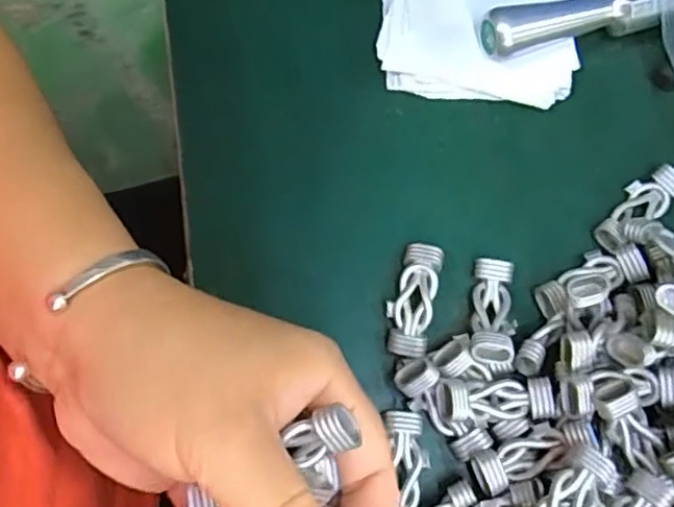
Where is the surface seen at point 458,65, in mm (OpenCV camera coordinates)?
(55, -84, 291)

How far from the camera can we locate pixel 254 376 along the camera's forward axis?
7.41 inches

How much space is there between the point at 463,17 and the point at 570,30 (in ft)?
0.153

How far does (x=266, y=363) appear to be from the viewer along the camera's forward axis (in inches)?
7.61

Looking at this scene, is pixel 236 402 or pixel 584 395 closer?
pixel 236 402

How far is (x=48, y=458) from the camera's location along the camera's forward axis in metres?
0.253

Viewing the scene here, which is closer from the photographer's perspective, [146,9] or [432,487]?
[432,487]

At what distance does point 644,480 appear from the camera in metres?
0.230

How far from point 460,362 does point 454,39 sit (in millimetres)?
144

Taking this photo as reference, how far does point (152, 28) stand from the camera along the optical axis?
1.122 m

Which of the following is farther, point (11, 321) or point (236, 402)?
point (11, 321)

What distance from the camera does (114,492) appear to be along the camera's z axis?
1.002 ft

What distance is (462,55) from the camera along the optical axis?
0.956 feet

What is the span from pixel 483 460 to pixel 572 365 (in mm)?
48

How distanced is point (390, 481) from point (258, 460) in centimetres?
4.7

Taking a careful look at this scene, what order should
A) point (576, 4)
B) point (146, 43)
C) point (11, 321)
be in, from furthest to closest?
point (146, 43)
point (576, 4)
point (11, 321)

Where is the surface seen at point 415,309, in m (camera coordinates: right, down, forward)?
(0.031, 0.022, 0.263)

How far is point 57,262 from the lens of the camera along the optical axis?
19.7cm

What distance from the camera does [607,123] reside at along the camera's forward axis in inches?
11.48

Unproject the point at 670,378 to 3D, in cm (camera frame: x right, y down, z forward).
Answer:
(12.3, 4.6, 24.4)

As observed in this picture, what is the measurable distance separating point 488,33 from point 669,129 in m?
0.093

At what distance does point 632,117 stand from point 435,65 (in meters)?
0.091

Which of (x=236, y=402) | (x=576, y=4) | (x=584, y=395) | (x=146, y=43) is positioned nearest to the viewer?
(x=236, y=402)
